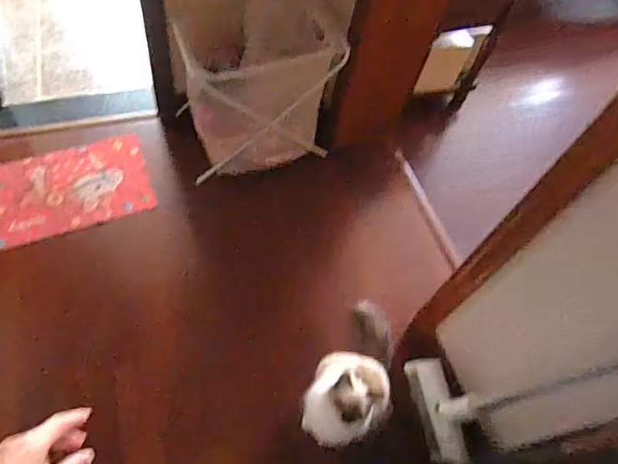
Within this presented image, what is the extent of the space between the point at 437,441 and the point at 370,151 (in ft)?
3.31

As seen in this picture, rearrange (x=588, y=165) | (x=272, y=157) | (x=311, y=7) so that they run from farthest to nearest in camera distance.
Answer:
(x=272, y=157) > (x=311, y=7) > (x=588, y=165)

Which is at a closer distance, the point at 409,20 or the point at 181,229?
the point at 409,20

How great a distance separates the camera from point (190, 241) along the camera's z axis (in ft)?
6.47

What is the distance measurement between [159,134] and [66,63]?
0.60 m

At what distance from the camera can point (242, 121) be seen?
1.57 metres

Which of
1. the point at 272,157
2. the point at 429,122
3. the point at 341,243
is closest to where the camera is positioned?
the point at 272,157

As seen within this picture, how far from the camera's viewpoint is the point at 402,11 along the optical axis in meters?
1.49

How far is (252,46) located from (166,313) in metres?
0.99

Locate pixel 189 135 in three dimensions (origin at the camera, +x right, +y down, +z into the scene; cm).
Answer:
(-50.7, -41.0, 191.7)

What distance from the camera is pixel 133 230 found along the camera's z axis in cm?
190.1

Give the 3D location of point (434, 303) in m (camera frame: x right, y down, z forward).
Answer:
(0.375, 0.217, 1.478)

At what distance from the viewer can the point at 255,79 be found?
1.50 meters

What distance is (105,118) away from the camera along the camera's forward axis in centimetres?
187.7

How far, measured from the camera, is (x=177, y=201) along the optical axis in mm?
1998

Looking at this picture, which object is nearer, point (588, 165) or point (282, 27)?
point (588, 165)

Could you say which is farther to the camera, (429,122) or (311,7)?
(429,122)

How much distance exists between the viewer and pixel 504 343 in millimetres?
1291

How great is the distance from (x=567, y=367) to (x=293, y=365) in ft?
3.26

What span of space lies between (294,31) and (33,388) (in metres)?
1.40

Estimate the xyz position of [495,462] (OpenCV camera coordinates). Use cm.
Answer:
(44.4, 55.6, 119.8)

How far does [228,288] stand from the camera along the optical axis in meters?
2.00

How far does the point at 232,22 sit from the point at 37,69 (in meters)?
1.03
